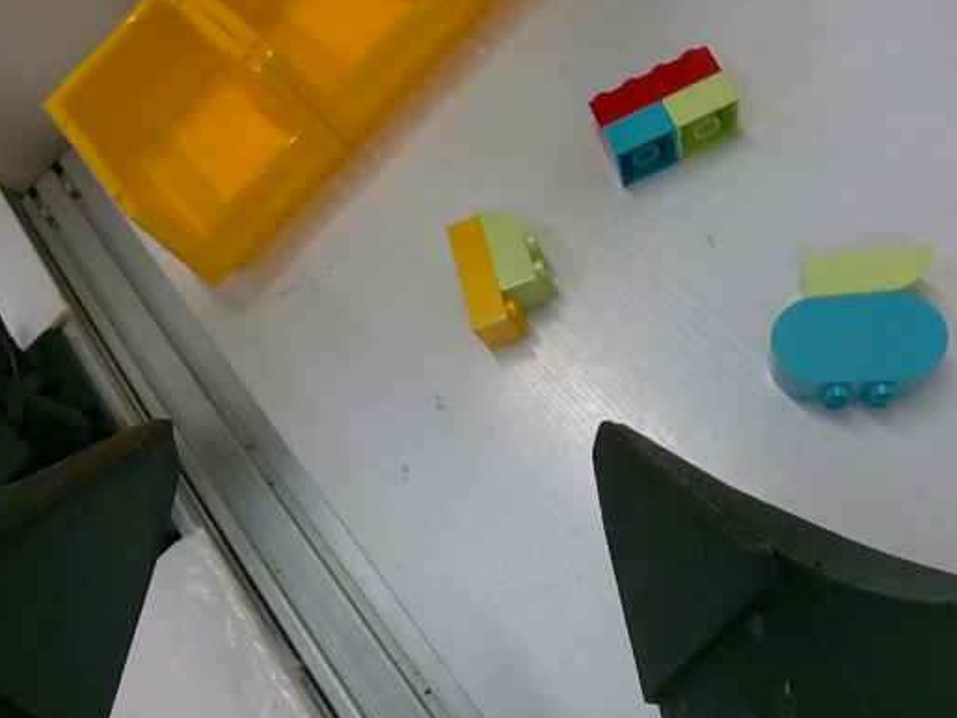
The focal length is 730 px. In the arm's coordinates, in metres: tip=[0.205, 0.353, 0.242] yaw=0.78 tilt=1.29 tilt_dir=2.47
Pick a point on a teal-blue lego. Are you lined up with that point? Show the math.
Teal-blue lego: at (864, 346)
Going straight down, the gripper lands at: (594, 559)
Error right in the picture ≈ 0.123 m
Error up in the picture ≈ 0.074 m
Picture right, in the arm's axes = (cos(yaw), sin(yaw)) = (cos(0.78), sin(0.78)) = (0.711, 0.703)
Picture up, in the arm's axes = (-sin(yaw), cos(yaw)) = (-0.703, 0.711)
Move = error right × picture right + error up × picture up = 0.123 × (0.711, 0.703) + 0.074 × (-0.703, 0.711) = (0.035, 0.139) m
New position = tip + move = (0.205, 0.353) + (0.035, 0.139) = (0.240, 0.492) m
Length of the move = √(0.035² + 0.139²) = 0.143 m
Lined up (within 0.02 m)? 0.143 ≥ 0.02, so no
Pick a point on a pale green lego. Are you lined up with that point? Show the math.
Pale green lego: at (520, 266)
Going straight down, the gripper lands at: (594, 559)
Error right in the picture ≈ -0.017 m
Error up in the picture ≈ 0.139 m
Picture right, in the arm's axes = (cos(yaw), sin(yaw)) = (cos(0.78), sin(0.78)) = (0.711, 0.703)
Picture up, in the arm's axes = (-sin(yaw), cos(yaw)) = (-0.703, 0.711)
Move = error right × picture right + error up × picture up = -0.017 × (0.711, 0.703) + 0.139 × (-0.703, 0.711) = (-0.110, 0.087) m
New position = tip + move = (0.205, 0.353) + (-0.110, 0.087) = (0.095, 0.440) m
Length of the move = √((-0.110)² + 0.087²) = 0.140 m
Lined up (within 0.02 m)? 0.140 ≥ 0.02, so no
